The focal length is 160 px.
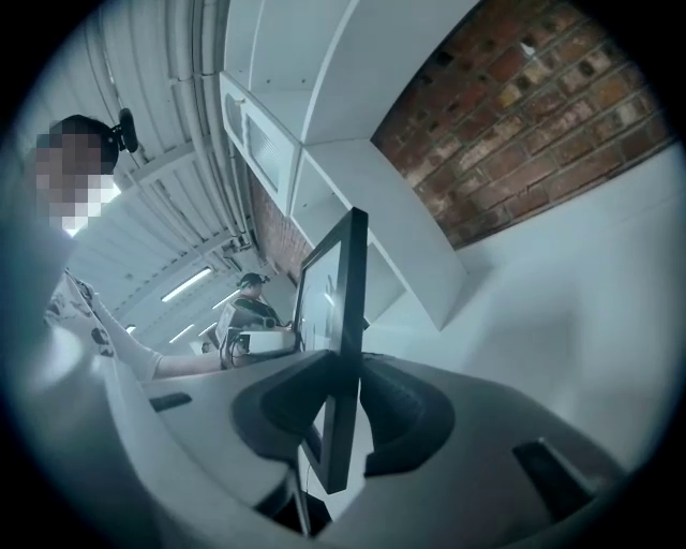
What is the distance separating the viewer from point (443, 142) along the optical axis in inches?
13.33

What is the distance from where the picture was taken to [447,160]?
0.361 metres

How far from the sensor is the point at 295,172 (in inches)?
14.76

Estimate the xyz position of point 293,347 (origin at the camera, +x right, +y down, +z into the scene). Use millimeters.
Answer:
(-55, 90, 167)

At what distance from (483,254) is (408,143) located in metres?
0.390

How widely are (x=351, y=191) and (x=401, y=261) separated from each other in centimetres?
17.6

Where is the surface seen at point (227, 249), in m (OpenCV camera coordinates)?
(-2.365, -0.387, 2.936)

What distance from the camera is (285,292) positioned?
7.756 ft

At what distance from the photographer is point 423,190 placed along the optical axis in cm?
46.7

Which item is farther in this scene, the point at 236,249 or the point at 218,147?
the point at 236,249

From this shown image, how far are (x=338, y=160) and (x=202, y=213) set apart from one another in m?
2.706

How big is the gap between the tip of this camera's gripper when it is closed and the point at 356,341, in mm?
18

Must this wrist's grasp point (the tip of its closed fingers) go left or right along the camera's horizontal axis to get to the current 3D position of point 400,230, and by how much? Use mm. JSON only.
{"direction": "right", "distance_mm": 133}

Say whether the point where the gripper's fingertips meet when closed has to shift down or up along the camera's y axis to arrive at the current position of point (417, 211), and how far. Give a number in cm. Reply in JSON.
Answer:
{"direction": "up", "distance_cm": 19.7}

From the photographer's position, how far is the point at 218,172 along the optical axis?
134.8cm

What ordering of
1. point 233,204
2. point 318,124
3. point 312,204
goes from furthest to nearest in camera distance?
point 233,204
point 312,204
point 318,124

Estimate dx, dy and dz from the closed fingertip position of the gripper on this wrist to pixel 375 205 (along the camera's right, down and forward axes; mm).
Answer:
(78, -187, 223)

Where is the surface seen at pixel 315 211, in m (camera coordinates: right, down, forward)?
(-0.098, -0.208, 0.577)

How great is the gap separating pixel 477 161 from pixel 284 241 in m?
1.873

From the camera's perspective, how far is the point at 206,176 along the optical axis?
1242mm

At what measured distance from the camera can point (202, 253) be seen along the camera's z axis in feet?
7.730

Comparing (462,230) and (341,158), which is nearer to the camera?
(341,158)

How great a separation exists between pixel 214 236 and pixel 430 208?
335.1 centimetres

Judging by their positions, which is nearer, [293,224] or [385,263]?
[385,263]

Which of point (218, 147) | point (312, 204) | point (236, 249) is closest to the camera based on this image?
point (312, 204)

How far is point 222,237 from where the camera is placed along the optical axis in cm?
256.1

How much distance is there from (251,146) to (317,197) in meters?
0.354
